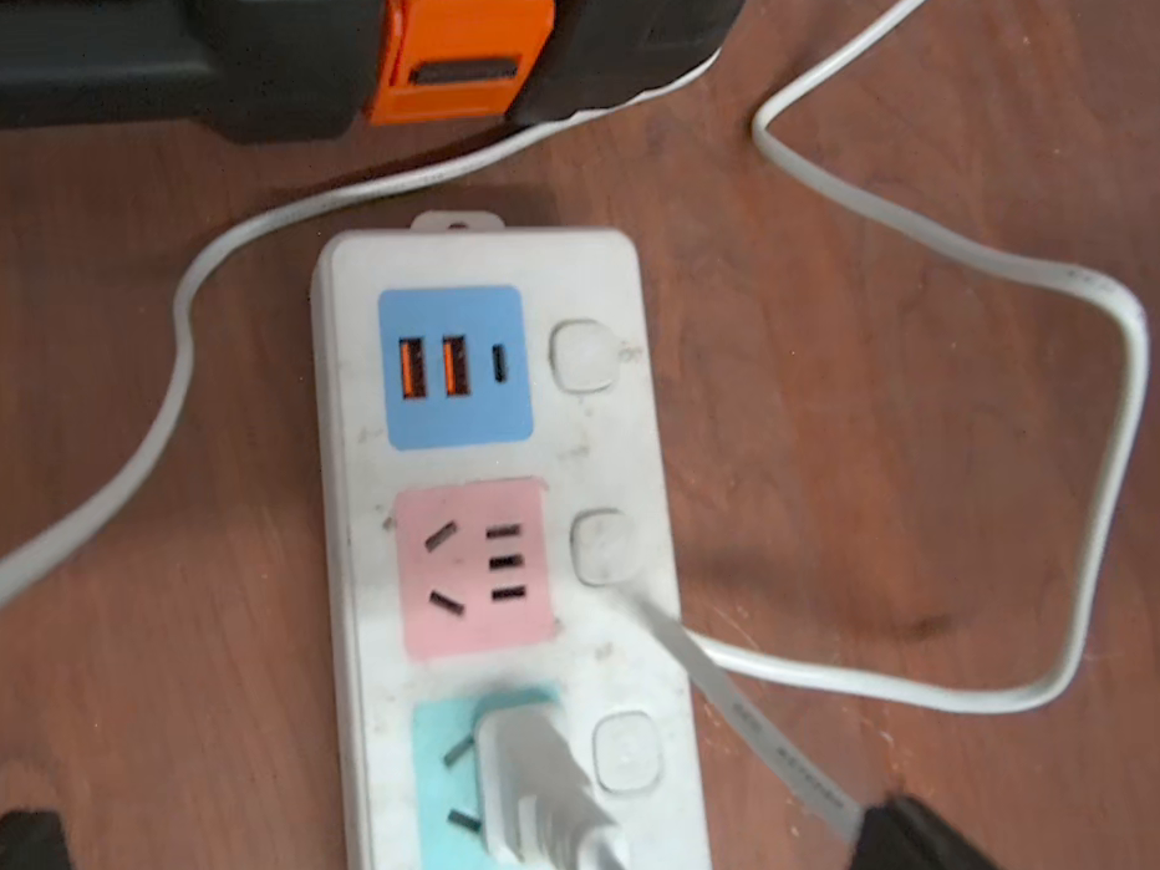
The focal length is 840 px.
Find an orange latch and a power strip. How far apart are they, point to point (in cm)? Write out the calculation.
Orange latch: at (464, 36), depth: about 17.1 cm
Power strip: at (489, 420), depth: about 18.9 cm
Difference across the image: about 7.5 cm
Depth difference = 18.9 - 17.1 = 1.8 cm
Straight-line distance = sqrt(difference across the image^2 + depth difference^2) = sqrt(7.5^2 + 1.8^2) = 7.7 cm
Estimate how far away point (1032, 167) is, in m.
0.269
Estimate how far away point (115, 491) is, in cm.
18.5
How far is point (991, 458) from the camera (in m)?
0.249
